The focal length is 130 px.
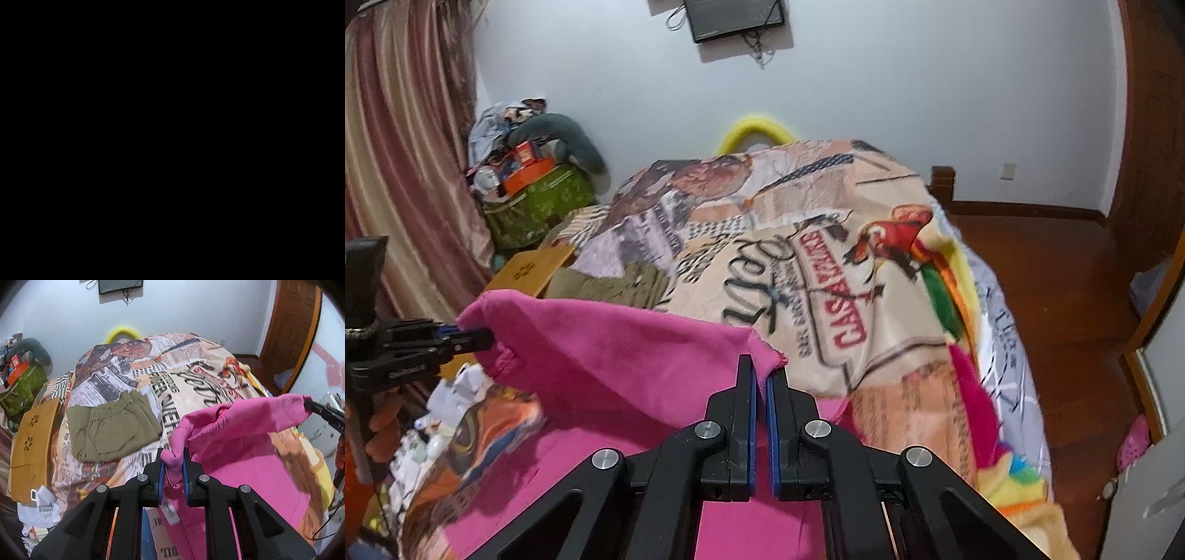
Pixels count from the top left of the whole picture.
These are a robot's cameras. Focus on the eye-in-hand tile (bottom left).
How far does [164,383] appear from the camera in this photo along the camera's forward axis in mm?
413

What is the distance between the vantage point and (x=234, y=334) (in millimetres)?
1478

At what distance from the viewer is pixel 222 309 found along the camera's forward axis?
1131 mm

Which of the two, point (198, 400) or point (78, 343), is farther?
point (78, 343)

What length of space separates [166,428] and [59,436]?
38.3 cm

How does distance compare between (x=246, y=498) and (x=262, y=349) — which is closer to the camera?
(x=246, y=498)

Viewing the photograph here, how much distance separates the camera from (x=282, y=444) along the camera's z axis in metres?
0.300

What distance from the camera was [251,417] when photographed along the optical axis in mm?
141

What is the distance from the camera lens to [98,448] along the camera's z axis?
31.2cm

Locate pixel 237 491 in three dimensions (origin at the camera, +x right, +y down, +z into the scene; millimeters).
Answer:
(40, 44, 67)

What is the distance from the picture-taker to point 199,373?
502mm

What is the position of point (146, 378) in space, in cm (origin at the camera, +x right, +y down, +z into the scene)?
(-9.9, -15.5, 48.3)

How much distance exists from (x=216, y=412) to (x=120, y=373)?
0.500 m

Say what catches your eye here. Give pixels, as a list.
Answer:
- pink pants [248,435]
- wooden board [31,446]

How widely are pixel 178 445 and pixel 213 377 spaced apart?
0.428m

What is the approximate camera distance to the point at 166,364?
0.547 metres

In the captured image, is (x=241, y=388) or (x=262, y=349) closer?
(x=241, y=388)

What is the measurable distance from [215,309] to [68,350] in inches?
67.77
